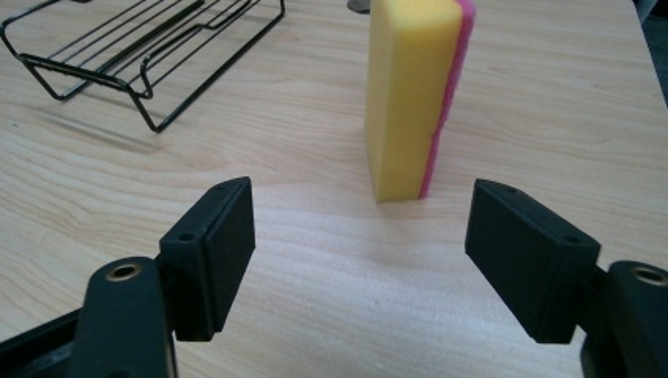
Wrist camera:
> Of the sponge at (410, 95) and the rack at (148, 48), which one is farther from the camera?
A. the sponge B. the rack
B
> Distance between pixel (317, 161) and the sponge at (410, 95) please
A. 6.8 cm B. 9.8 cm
B
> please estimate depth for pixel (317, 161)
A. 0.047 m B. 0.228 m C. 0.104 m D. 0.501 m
B
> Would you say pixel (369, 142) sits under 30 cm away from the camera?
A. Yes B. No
A
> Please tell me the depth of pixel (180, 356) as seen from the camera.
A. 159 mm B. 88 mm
A
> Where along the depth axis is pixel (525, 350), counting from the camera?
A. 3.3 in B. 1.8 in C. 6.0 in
C
